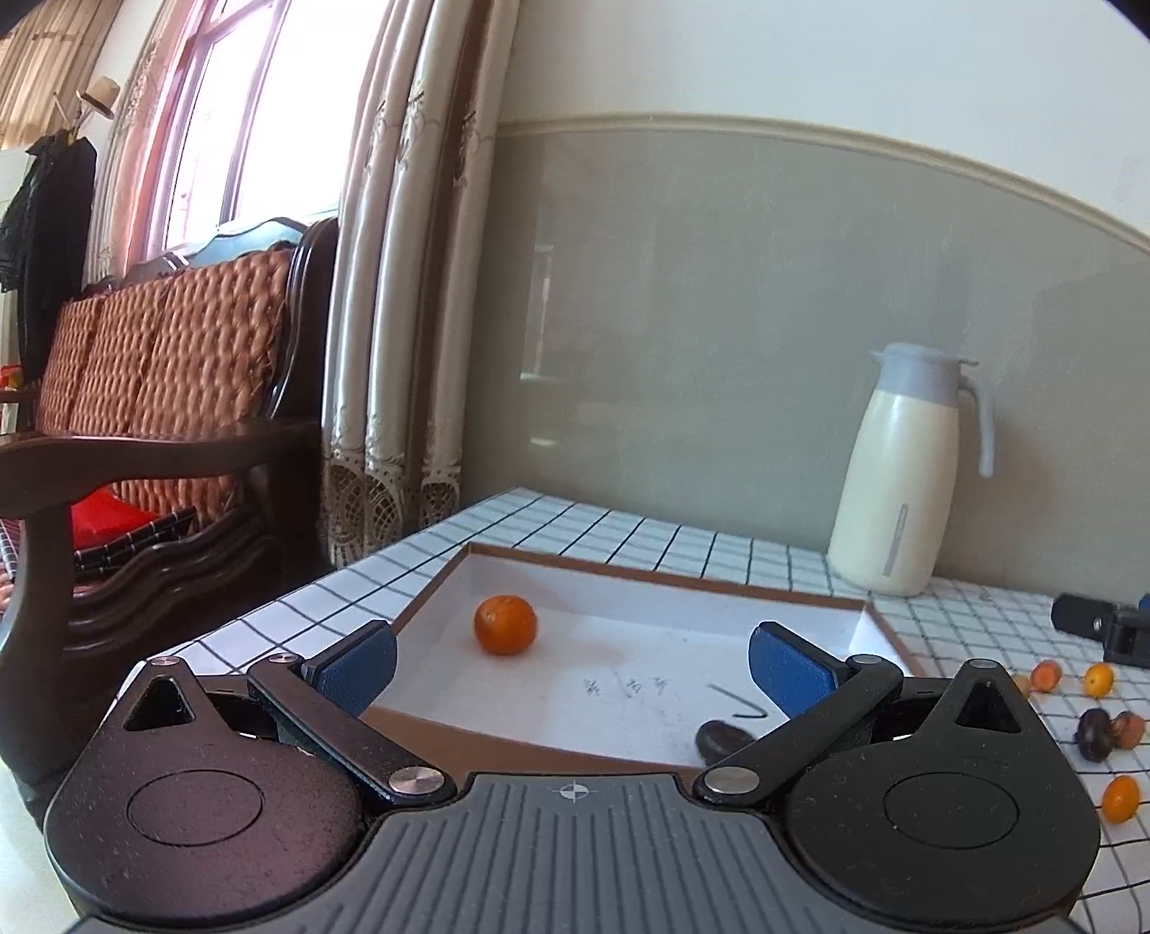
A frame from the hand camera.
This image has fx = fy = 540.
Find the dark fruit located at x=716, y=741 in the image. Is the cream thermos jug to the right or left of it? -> right
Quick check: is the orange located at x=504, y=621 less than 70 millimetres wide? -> yes
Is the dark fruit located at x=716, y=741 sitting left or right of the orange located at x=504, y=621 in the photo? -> right
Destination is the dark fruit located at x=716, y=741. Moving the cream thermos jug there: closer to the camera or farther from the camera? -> closer
